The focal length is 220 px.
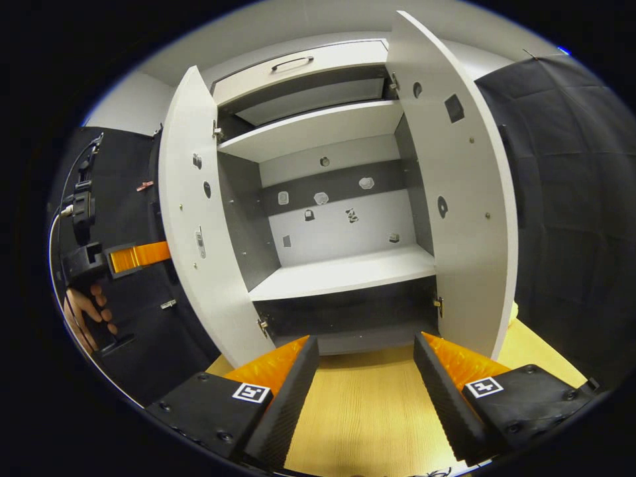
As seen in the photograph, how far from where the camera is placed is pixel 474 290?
0.240 meters

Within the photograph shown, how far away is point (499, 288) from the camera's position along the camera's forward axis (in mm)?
171

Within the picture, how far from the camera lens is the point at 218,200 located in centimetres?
48.6

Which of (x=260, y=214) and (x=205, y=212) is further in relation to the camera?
(x=260, y=214)

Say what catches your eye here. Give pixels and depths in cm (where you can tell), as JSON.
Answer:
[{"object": "wooden floor", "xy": [360, 411]}, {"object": "shelves", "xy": [346, 271], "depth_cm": 56.6}, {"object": "cabinet", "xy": [333, 199], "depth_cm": 69.6}]

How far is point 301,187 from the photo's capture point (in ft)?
2.325

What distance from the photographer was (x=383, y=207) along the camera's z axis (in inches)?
26.32

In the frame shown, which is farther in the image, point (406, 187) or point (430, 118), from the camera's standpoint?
point (406, 187)

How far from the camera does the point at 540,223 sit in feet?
1.797

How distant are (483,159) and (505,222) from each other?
0.081 m

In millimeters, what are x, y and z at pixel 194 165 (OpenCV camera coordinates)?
(-283, -179, 387)

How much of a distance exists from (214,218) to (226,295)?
0.661 ft

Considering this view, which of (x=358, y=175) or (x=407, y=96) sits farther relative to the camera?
(x=358, y=175)

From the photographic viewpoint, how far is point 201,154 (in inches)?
16.17

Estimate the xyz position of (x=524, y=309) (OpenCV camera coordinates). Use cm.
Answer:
(97.8, 40.3, 60.4)

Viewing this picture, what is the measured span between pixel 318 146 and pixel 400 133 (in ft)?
0.914

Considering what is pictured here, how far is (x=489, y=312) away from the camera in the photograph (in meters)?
0.194

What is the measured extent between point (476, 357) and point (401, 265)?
1.461ft
